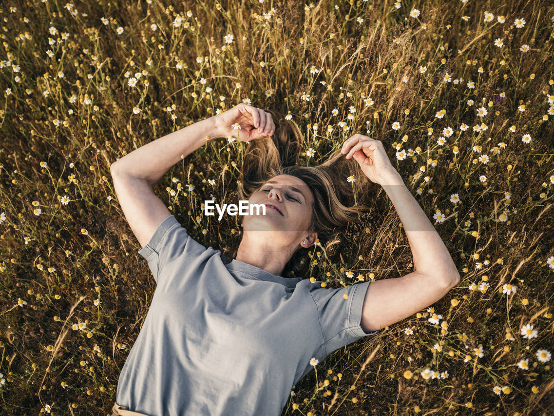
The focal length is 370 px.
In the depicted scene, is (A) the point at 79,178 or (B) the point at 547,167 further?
(A) the point at 79,178

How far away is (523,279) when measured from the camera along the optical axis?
2.86 metres

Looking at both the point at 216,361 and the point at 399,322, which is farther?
the point at 399,322

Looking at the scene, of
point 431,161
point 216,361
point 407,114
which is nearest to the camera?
point 216,361

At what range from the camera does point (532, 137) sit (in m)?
3.23

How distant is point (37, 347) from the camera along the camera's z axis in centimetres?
318

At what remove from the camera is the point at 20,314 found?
321cm

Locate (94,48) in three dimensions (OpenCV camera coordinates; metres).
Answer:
(-2.09, -1.82, 4.29)

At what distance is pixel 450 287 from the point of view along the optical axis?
2.35 metres

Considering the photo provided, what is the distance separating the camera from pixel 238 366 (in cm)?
223

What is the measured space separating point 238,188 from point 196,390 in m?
1.65

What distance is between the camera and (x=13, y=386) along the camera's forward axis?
295 centimetres

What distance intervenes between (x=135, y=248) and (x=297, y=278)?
1.55 metres

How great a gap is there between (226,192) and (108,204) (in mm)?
1180

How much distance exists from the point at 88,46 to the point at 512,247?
4.67 m

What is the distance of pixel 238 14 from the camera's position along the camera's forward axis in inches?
147

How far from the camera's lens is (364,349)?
280 centimetres

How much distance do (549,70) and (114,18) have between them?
4.75m

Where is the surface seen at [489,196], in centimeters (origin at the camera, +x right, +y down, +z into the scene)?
(180, -9, 312)

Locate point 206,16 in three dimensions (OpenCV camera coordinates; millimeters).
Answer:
(-790, -2159, 4209)

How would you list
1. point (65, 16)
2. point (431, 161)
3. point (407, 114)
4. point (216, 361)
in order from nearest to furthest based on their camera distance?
point (216, 361) < point (431, 161) < point (407, 114) < point (65, 16)

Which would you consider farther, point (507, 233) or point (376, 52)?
point (376, 52)

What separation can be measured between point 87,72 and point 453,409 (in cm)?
461
